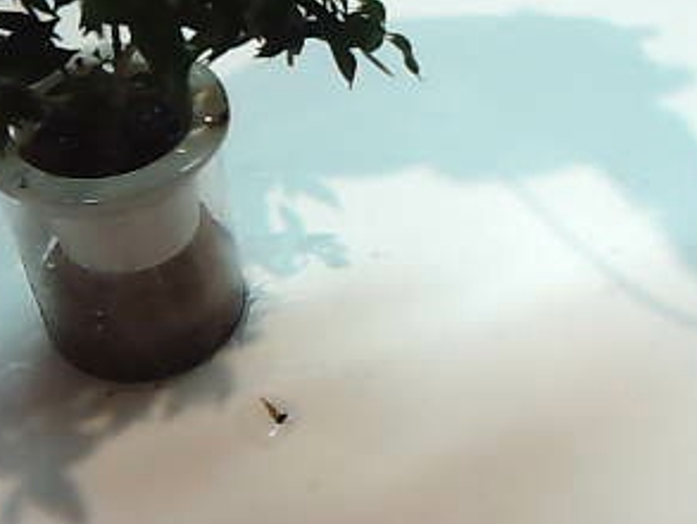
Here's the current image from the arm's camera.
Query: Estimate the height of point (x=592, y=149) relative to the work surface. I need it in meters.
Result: 0.000 m.
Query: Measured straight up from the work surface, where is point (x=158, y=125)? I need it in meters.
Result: 0.133 m.
